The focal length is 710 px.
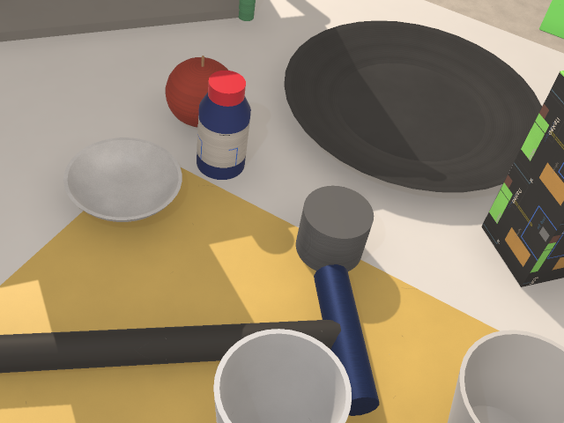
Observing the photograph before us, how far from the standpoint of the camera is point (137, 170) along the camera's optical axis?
1.997ft

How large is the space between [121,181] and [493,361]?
330mm

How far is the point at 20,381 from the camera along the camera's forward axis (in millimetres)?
472

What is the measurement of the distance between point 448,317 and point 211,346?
0.191 m

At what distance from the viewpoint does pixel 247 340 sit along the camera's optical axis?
38.2cm

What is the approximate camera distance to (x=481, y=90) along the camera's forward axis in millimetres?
744

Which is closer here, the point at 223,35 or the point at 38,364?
the point at 38,364

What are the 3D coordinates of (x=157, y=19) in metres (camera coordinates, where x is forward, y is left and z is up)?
(0.758, 0.133, 0.205)

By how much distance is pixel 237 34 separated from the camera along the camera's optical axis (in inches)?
30.34

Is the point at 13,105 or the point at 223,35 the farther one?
the point at 223,35

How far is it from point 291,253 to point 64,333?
7.44 inches

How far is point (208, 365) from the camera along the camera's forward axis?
0.497m

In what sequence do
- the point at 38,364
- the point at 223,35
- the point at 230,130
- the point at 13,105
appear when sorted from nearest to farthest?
1. the point at 38,364
2. the point at 230,130
3. the point at 13,105
4. the point at 223,35

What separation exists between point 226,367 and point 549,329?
299 millimetres

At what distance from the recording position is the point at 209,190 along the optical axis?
2.000ft

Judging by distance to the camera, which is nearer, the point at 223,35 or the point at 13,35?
the point at 13,35

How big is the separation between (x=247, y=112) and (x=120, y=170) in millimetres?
122

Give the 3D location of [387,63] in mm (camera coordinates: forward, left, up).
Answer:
(763, -113, 160)

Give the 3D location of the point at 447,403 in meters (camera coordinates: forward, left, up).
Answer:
(0.500, -0.117, -0.135)

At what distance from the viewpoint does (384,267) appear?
57.7 centimetres

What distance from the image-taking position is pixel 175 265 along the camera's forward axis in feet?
1.810

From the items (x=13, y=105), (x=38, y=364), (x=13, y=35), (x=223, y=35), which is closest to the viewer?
(x=38, y=364)

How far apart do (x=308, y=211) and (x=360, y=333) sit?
0.103m
